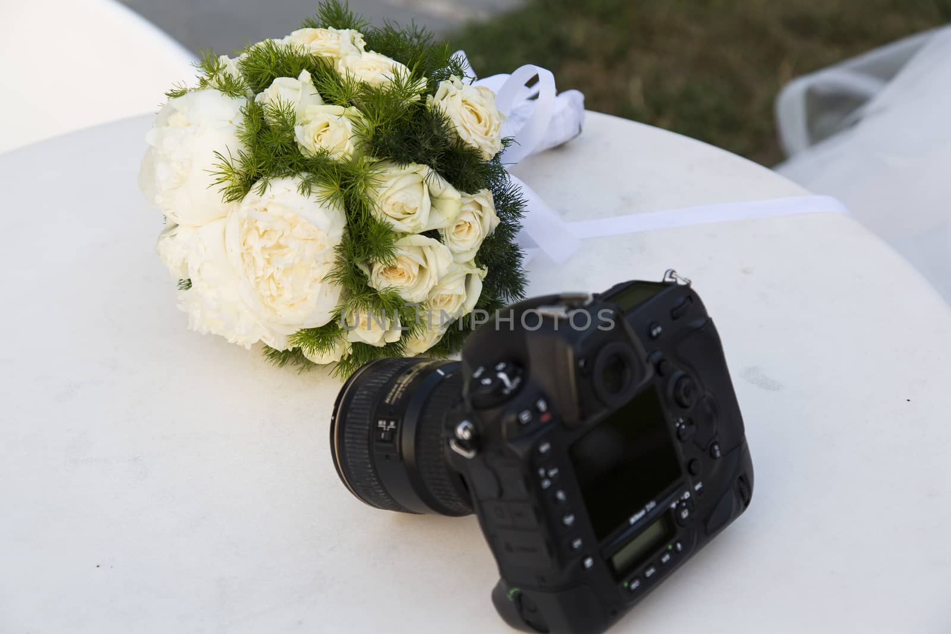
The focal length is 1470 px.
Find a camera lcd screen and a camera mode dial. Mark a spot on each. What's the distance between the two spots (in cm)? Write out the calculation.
Camera lcd screen: pixel (624, 463), depth: about 71.1 cm
Camera mode dial: pixel (494, 384), depth: about 68.5 cm
Difference in the image plane: about 7.5 cm
Depth difference = 71.1 - 68.5 = 2.6 cm
Straight-line distance = sqrt(difference in the image plane^2 + depth difference^2) = sqrt(7.5^2 + 2.6^2) = 7.9 cm
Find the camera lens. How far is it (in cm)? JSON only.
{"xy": [399, 435], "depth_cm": 75.9}
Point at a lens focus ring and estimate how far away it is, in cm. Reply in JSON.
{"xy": [362, 431], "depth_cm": 76.6}
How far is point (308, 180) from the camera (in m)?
0.79
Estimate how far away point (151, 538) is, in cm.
78.6
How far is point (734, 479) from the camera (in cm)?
75.9
